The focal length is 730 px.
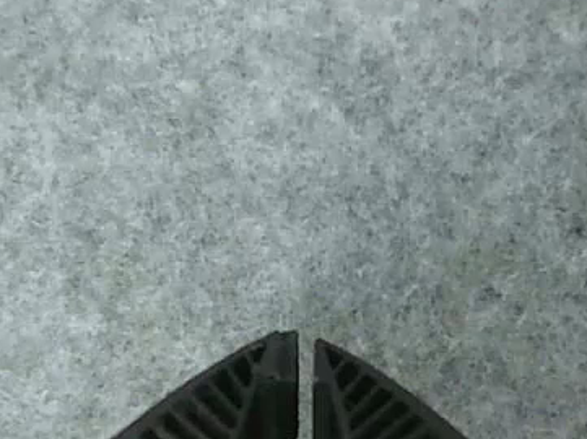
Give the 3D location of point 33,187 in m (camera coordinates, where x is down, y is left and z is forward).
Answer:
(-0.006, 0.052, 0.153)

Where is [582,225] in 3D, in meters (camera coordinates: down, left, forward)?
(0.001, -0.054, 0.134)

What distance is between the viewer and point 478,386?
0.133 metres

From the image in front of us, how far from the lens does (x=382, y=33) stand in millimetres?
146

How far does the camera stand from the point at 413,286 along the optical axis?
13.8cm

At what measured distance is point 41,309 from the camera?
0.149 meters

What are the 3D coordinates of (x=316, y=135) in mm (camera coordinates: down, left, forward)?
(-17, -5, 145)

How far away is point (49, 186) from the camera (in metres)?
0.152

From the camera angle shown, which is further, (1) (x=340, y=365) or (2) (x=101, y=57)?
(2) (x=101, y=57)

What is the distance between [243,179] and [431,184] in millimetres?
37

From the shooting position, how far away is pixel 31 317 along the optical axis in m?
0.149

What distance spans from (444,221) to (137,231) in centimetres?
6.0

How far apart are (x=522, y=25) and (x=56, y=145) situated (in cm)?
9.6

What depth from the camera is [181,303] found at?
0.145 meters

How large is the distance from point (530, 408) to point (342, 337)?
37mm

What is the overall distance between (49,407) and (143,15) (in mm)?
80

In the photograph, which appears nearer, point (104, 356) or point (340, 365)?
point (340, 365)

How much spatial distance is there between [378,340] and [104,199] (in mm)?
61

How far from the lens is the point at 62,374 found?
0.146m

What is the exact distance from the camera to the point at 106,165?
5.94 inches
